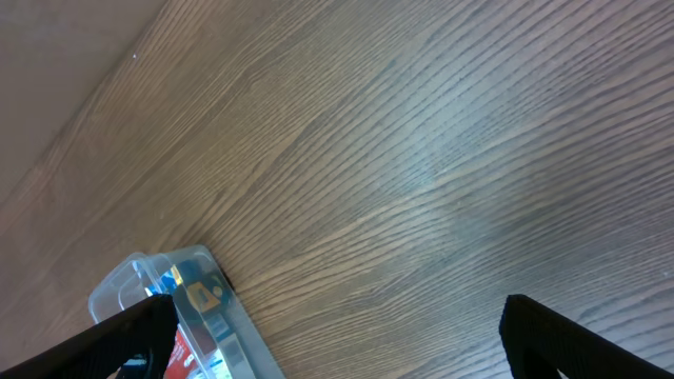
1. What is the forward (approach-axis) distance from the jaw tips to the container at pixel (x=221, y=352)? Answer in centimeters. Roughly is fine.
21 centimeters
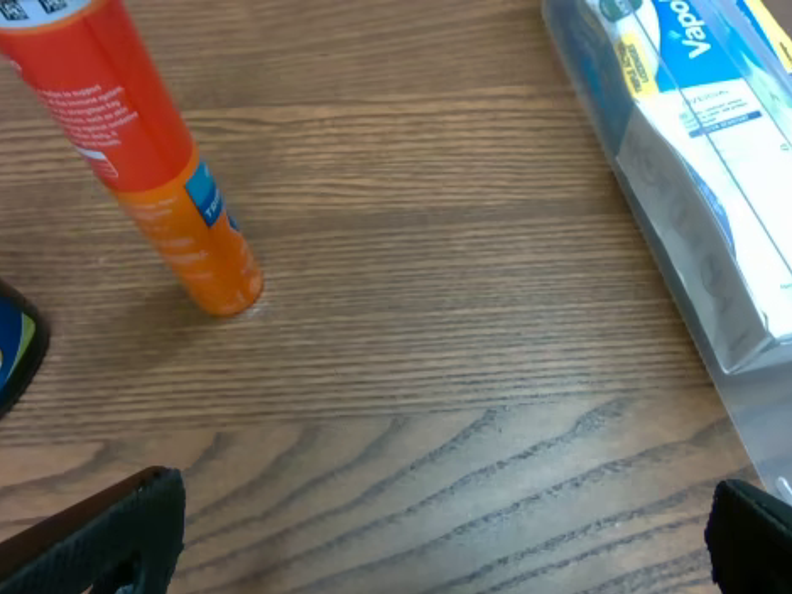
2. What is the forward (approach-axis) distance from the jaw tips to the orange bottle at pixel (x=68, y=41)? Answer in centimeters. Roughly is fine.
6 centimeters
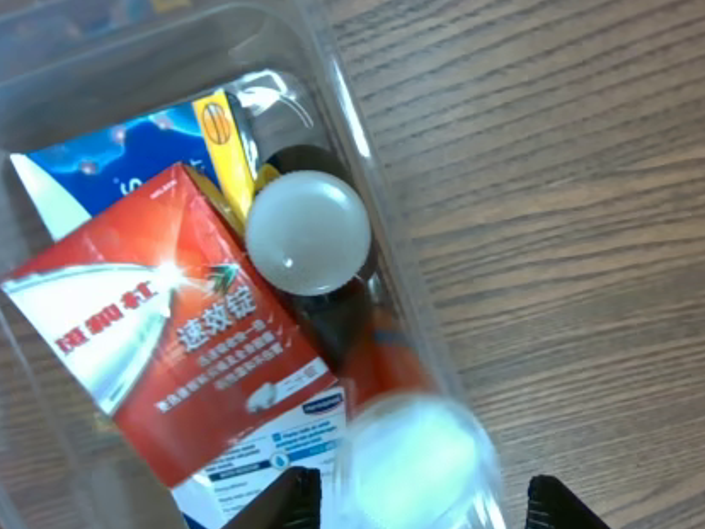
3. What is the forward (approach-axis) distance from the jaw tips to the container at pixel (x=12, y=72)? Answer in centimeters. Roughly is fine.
17 centimeters
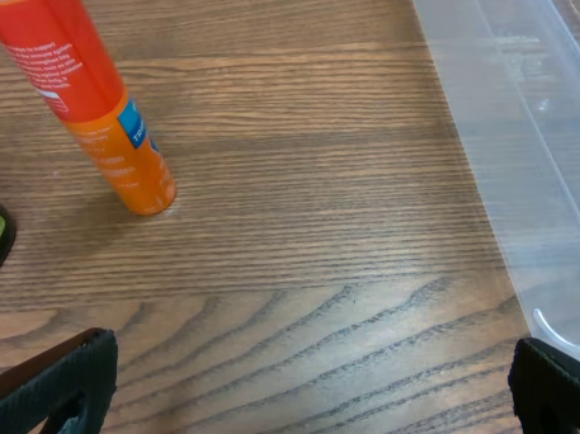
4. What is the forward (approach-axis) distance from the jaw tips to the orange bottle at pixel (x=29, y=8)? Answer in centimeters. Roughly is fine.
6 centimeters
